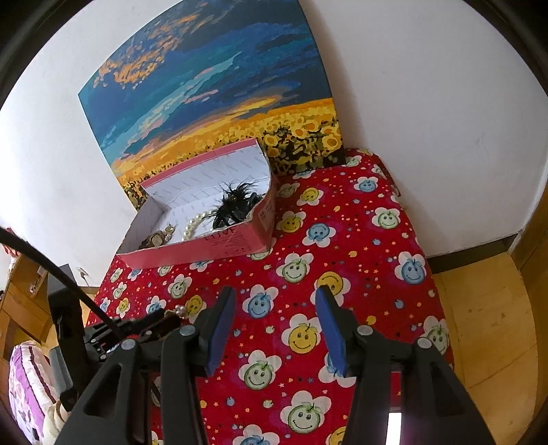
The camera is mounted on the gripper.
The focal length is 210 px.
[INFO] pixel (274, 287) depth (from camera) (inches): 8.6
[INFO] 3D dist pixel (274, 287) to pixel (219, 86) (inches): 12.2
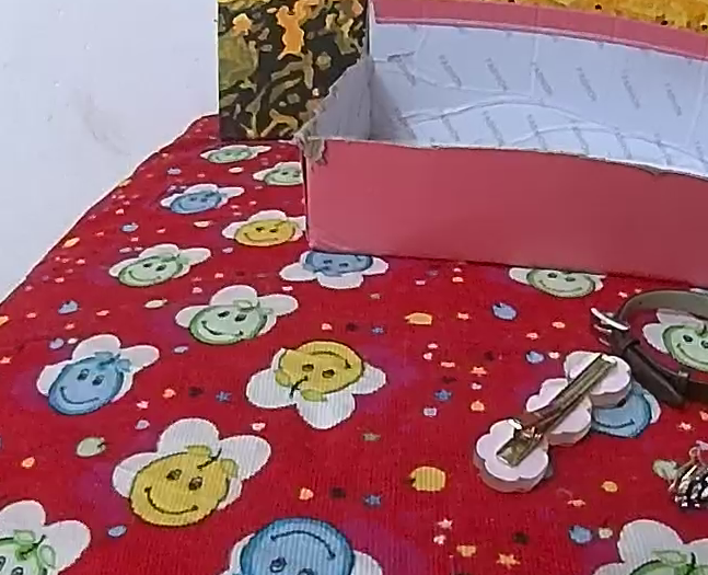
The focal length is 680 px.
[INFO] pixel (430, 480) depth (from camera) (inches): 6.5
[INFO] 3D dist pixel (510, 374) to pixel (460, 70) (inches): 9.4
